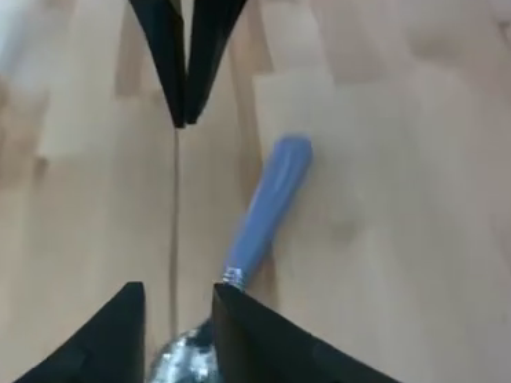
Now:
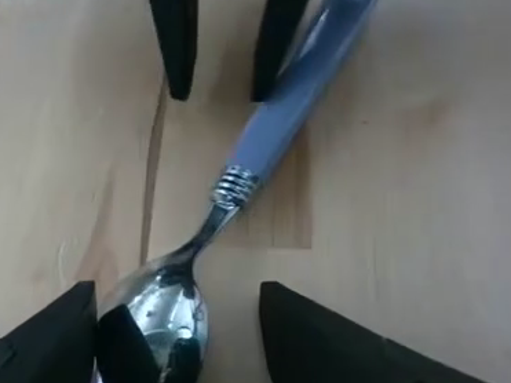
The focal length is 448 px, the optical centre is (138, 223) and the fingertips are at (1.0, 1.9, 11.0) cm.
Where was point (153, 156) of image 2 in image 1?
[173, 265]
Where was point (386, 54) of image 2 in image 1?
[320, 186]
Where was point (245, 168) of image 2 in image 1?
[237, 268]
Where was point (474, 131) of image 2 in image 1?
[380, 244]
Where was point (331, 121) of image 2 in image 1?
[287, 235]
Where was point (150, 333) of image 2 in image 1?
[177, 379]
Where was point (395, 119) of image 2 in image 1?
[329, 233]
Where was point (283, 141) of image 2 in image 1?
[259, 249]
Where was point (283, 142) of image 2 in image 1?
[260, 249]
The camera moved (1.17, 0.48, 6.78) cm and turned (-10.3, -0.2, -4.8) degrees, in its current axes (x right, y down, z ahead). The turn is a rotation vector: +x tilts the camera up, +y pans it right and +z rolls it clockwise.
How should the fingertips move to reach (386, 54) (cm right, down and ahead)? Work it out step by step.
Match in image 1: (320, 186)
Lens distortion: small
With the camera's turn undone = (320, 186) rotated by (10.3, 0.2, 4.8) degrees = (333, 119)
Disparity in y = 119 - 54 = 65 px
Pixels from centre = 119 - 223 = -104 px
Depth = (focal length × move down - pixels from centre × move ahead) / disparity = (448 × 0.48 - (-104) × 6.78) / 65 = (215.04 - (-705.12)) / 65 = 920.16 / 65 = 14.2 cm
Right of the camera = (x - centre x) × depth / focal length = (386 - 138) × 14.2 / 448 = 7.9 cm
Down from the camera = (y - centre y) × depth / focal length = (54 - 223) × 14.2 / 448 = -5.4 cm
Offset = (right, down, depth) - fingertips = (7.9, -5.4, 14.2) - (1.0, 1.9, 11.0) = (6.9, -7.3, 3.2) cm
If I closed now, would that point be between the fingertips? no
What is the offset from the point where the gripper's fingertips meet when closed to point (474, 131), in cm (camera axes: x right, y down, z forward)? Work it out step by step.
Match in image 1: (380, 244)
Lens distortion: small
With the camera's turn undone = (380, 244) rotated by (10.3, 0.2, 4.8) degrees = (384, 184)
Disparity in x = 384 - 474 = -90 px
Pixels from centre = 384 - 138 = 246 px
Depth = (focal length × move right - pixels from centre × move ahead) / disparity = (448 × 1.17 - 246 × 6.78) / (-90) = (524.16 - 1667.88) / (-90) = -1143.72 / (-90) = 12.7 cm
Right of the camera = (x - centre x) × depth / focal length = (474 - 138) × 12.7 / 448 = 9.5 cm
Down from the camera = (y - centre y) × depth / focal length = (131 - 223) × 12.7 / 448 = -2.6 cm
Offset = (right, down, depth) - fingertips = (9.5, -2.6, 12.7) - (1.0, 1.9, 11.0) = (8.5, -4.5, 1.7) cm
If I closed now, would that point be between the fingertips? no
